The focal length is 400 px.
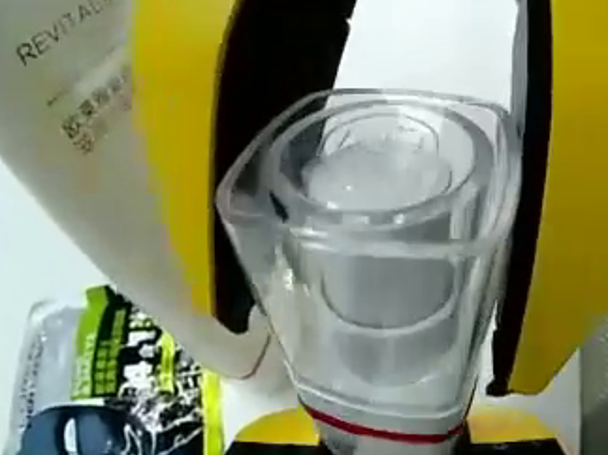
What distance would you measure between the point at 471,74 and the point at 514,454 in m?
0.331

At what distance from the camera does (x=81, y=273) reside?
24.8 centimetres

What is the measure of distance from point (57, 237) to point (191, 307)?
0.244 meters

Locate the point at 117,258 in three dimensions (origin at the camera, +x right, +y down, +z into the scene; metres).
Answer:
(-0.044, 0.007, 0.086)

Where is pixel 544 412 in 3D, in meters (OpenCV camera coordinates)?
(0.099, 0.080, 0.134)

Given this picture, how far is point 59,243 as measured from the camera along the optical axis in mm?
277

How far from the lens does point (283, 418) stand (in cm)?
9.8

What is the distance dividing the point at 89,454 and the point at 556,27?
0.233m

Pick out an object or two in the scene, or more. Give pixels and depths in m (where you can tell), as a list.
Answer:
- pump bottle (371, 290)
- white tube (51, 93): 0.060 m

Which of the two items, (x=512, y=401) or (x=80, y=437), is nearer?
(x=512, y=401)

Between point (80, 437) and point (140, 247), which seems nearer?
point (140, 247)

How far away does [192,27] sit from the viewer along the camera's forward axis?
0.130ft

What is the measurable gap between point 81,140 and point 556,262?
0.079 metres

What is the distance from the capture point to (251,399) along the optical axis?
17.0 centimetres

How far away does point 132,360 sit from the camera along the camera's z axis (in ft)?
0.631

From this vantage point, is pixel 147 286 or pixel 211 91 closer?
pixel 211 91

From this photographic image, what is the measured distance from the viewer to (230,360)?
0.133 meters

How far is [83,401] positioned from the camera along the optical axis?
181 mm
